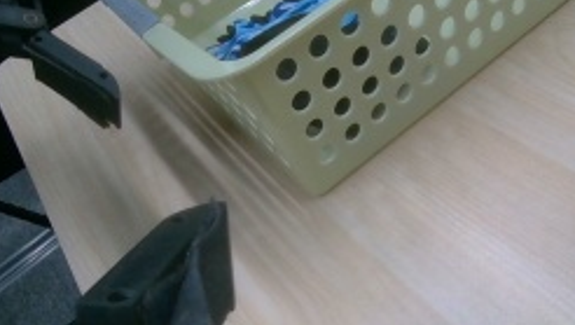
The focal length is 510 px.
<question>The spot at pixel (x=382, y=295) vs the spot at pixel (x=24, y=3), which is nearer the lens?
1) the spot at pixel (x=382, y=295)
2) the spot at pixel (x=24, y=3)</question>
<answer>1</answer>
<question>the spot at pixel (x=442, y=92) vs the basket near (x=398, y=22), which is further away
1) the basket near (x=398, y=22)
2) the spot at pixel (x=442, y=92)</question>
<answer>2</answer>
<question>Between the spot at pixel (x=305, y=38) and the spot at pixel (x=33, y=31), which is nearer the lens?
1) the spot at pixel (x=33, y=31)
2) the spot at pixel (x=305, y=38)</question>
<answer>2</answer>
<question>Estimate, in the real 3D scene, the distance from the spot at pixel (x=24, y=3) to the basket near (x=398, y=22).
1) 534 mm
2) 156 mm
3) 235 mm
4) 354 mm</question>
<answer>2</answer>
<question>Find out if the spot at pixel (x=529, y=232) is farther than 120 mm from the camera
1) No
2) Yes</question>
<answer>2</answer>
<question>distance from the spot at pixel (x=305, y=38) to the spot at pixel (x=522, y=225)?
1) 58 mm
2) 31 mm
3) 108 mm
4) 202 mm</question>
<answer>3</answer>
